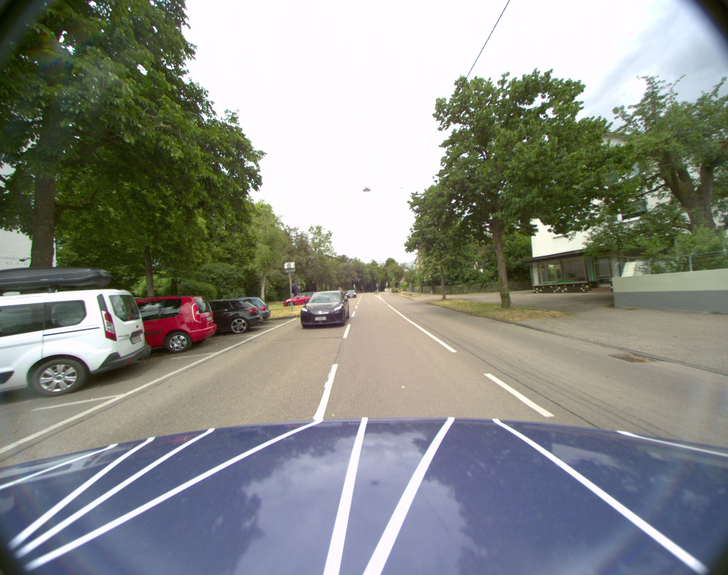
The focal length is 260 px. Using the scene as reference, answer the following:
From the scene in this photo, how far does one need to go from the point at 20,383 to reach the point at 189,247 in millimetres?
18691

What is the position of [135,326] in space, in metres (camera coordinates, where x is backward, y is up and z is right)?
(-5.72, -0.80, -5.16)

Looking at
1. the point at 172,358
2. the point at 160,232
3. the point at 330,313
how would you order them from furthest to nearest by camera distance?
the point at 160,232
the point at 330,313
the point at 172,358

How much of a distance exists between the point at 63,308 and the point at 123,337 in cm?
97

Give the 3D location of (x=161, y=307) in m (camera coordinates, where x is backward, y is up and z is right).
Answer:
(-7.15, -0.47, -5.70)

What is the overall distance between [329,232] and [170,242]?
1570 inches

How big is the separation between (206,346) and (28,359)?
4484mm

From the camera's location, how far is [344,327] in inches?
421

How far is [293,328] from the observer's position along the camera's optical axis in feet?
38.2

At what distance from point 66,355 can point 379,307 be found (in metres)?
17.6

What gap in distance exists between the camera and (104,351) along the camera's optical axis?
4602 mm

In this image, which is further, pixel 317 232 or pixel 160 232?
pixel 317 232

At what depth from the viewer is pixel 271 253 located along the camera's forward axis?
18.4m

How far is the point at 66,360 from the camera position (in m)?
4.33

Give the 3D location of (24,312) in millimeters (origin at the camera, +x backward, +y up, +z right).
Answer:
(-4233, -357, -5650)

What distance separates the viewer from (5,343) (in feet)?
13.3

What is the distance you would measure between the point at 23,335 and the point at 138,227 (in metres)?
9.02

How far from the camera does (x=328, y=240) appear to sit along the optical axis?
55.3 m

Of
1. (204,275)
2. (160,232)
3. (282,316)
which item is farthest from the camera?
(204,275)

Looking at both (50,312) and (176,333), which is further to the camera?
(176,333)

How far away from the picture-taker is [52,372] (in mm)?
4231

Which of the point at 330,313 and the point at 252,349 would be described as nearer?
the point at 252,349

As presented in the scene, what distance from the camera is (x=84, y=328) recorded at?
4494 mm
